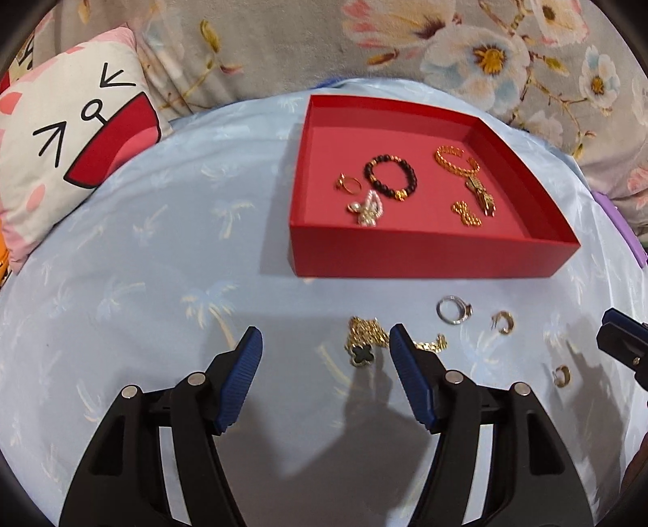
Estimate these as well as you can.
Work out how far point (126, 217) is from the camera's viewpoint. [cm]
Looks like 20.1cm.

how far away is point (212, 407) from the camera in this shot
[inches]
I'd say 2.4in.

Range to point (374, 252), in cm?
About 13.9cm.

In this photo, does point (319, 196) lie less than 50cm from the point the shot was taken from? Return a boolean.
True

